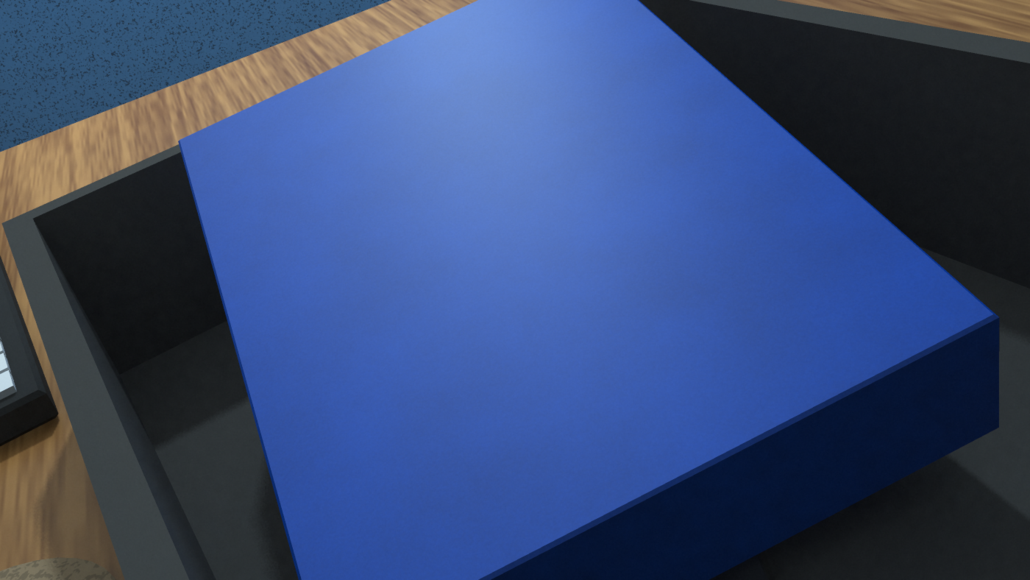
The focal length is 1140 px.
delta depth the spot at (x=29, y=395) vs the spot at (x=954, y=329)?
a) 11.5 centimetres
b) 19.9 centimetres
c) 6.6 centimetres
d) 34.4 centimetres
b

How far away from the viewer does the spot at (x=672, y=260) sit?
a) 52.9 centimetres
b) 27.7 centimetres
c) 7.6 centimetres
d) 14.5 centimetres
b

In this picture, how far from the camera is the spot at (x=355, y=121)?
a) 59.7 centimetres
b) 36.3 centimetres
b

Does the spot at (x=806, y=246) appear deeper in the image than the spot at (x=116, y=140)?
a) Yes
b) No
b

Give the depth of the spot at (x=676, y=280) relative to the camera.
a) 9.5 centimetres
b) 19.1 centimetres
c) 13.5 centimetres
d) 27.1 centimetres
d

